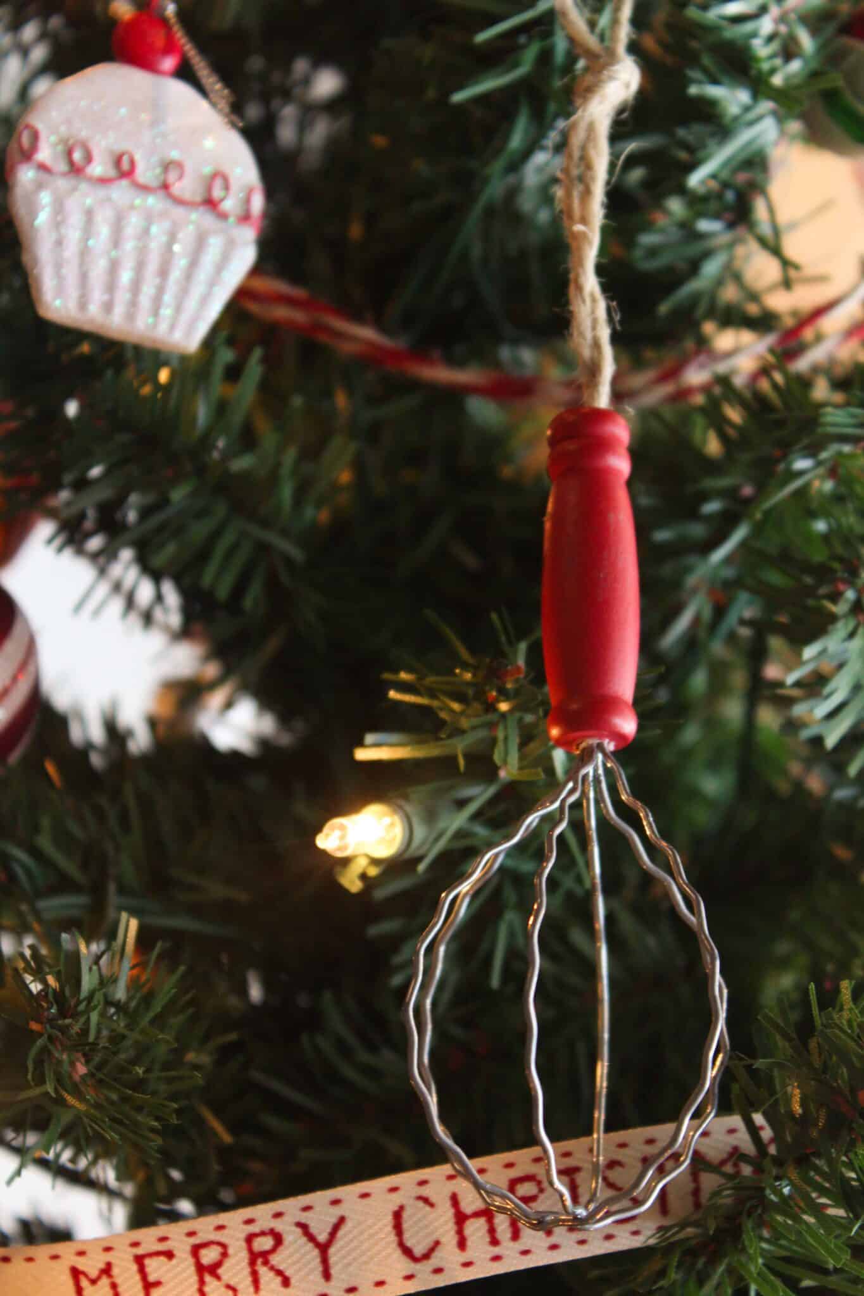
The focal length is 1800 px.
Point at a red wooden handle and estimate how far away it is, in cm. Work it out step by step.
Pixel: (590, 582)
Edges: (590, 409), (595, 740)
Size in pixels = √((595 − 590)² + (740 − 409)²) = 331 px
Real size ≈ 5.6 cm
Distance = focal length × real size / size in pixels = 1800 × 5.6 / 331 = 30.5 cm
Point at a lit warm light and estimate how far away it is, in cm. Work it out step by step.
Pixel: (364, 833)
Edges: (315, 841), (404, 827)
Size in pixels = √((404 − 315)² + (841 − 827)²) = 90 px
Real size ≈ 1.6 cm
Distance = focal length × real size / size in pixels = 1800 × 1.6 / 90 = 32.0 cm
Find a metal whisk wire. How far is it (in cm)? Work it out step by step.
Pixel: (716, 1000)
Edges: (573, 1225), (576, 754)
Size in pixels = √((576 − 573)² + (1225 − 754)²) = 471 px
Real size ≈ 7.6 cm
Distance = focal length × real size / size in pixels = 1800 × 7.6 / 471 = 29.0 cm
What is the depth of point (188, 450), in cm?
37.6
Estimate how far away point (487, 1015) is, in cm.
37.5
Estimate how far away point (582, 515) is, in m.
0.306
